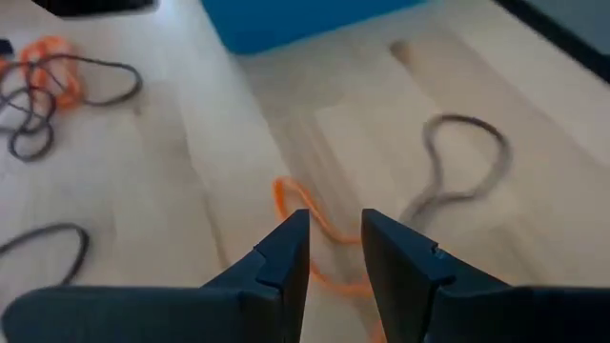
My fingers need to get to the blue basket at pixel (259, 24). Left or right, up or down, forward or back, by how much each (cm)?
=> left by 4 cm, up by 8 cm, forward by 12 cm
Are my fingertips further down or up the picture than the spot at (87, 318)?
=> up
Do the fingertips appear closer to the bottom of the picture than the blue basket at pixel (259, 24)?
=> yes
